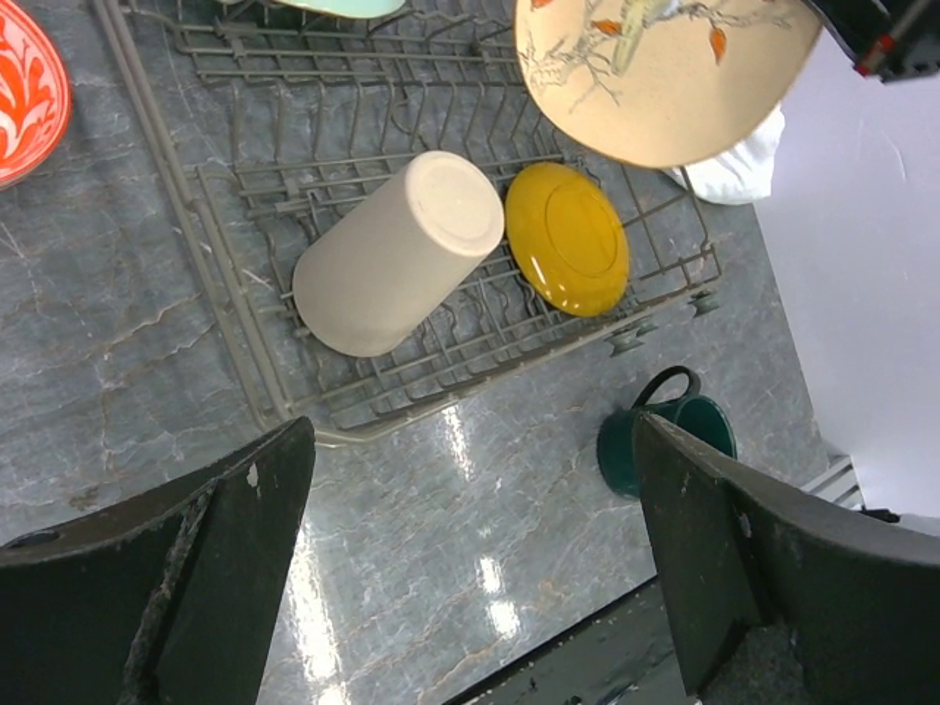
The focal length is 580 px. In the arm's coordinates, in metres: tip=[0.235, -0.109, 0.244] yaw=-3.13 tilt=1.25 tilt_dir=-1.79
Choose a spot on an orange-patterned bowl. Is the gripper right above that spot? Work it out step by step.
Orange-patterned bowl: pixel (34, 81)
Where the gripper would land: (246, 485)
Offset right in the image ~ -0.134 m
Offset up in the image ~ 0.187 m
Image right, in the arm's axes = (cos(yaw), sin(yaw)) = (cos(-3.13), sin(-3.13)) = (-1.000, -0.012)
Image up, in the arm's axes = (-sin(yaw), cos(yaw)) = (0.012, -1.000)
Move = offset right * image right + offset up * image up = -0.134 * (-1.000, -0.012) + 0.187 * (0.012, -1.000) = (0.136, -0.185) m
New position = tip + move = (0.235, -0.109) + (0.136, -0.185) = (0.371, -0.294) m
Distance to move = sqrt(0.136**2 + (-0.185)**2) = 0.230 m
Lined up (within 0.02 m)? 0.230 >= 0.02, so no
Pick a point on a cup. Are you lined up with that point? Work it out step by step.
Cup: pixel (693, 411)
Where the gripper would land: (246, 485)
Offset right in the image ~ 0.350 m
Offset up in the image ~ 0.074 m
Image right, in the arm's axes = (cos(yaw), sin(yaw)) = (cos(-3.13), sin(-3.13)) = (-1.000, -0.012)
Image up, in the arm's axes = (-sin(yaw), cos(yaw)) = (0.012, -1.000)
Move = offset right * image right + offset up * image up = 0.350 * (-1.000, -0.012) + 0.074 * (0.012, -1.000) = (-0.349, -0.078) m
New position = tip + move = (0.235, -0.109) + (-0.349, -0.078) = (-0.114, -0.187) m
Distance to move = sqrt((-0.349)**2 + (-0.078)**2) = 0.358 m
Lined up (within 0.02 m)? 0.358 >= 0.02, so no
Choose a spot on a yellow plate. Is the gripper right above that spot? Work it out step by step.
Yellow plate: pixel (566, 235)
Where the gripper would land: (246, 485)
Offset right in the image ~ 0.237 m
Offset up in the image ~ 0.223 m
Image right, in the arm's axes = (cos(yaw), sin(yaw)) = (cos(-3.13), sin(-3.13)) = (-1.000, -0.012)
Image up, in the arm's axes = (-sin(yaw), cos(yaw)) = (0.012, -1.000)
Move = offset right * image right + offset up * image up = 0.237 * (-1.000, -0.012) + 0.223 * (0.012, -1.000) = (-0.234, -0.226) m
New position = tip + move = (0.235, -0.109) + (-0.234, -0.226) = (0.001, -0.335) m
Distance to move = sqrt((-0.234)**2 + (-0.226)**2) = 0.325 m
Lined up (within 0.02 m)? 0.325 >= 0.02, so no
